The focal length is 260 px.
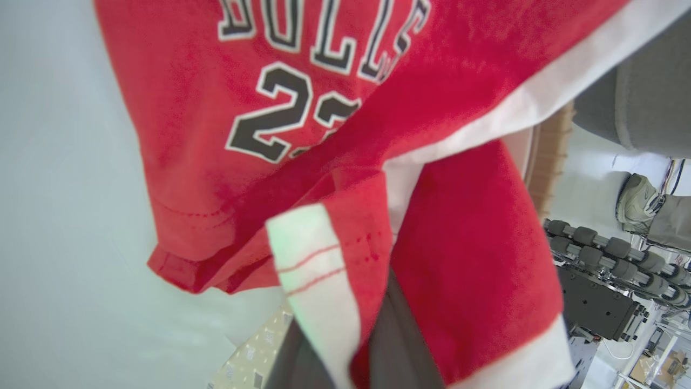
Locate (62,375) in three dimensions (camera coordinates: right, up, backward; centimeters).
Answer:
(-16.7, -10.0, -14.1)

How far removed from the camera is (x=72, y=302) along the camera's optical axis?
137 mm

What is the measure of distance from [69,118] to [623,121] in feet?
1.323

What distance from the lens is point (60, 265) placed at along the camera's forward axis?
12.9 cm

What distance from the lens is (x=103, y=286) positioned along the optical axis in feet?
0.467

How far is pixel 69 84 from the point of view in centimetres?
10.6

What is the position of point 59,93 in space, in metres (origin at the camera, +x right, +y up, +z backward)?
(-0.124, 0.049, -0.105)

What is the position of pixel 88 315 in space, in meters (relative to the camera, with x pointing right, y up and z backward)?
(-0.148, -0.063, -0.143)

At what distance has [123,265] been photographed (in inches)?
5.65

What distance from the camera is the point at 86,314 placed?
0.142m

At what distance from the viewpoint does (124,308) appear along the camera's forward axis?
151 millimetres

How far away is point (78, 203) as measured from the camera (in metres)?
0.124

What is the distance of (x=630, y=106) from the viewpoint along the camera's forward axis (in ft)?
0.708
